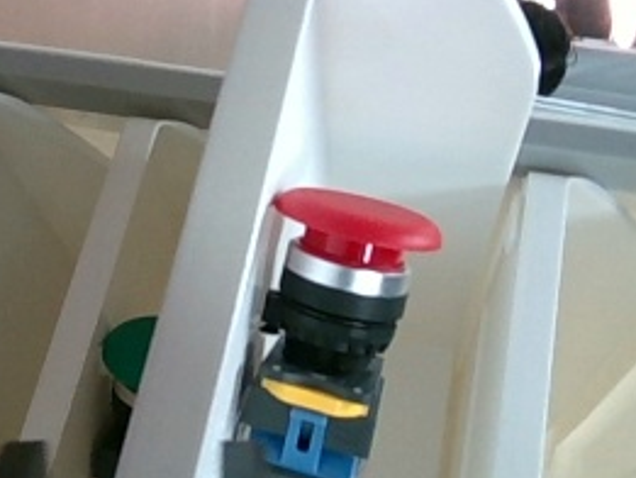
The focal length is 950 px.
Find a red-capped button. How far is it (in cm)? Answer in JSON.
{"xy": [352, 230], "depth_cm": 20.4}
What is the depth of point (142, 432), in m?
0.15
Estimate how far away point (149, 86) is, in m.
0.32
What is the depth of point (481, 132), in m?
0.27
